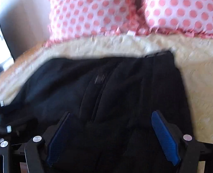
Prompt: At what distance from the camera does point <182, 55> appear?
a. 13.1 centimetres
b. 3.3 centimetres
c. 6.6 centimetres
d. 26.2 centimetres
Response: d. 26.2 centimetres

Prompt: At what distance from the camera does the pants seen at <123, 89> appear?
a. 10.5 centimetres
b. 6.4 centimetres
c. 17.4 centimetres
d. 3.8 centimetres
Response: c. 17.4 centimetres

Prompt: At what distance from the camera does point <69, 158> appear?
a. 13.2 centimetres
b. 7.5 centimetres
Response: a. 13.2 centimetres

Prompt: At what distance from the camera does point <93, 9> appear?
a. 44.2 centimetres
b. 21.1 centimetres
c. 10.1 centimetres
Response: a. 44.2 centimetres

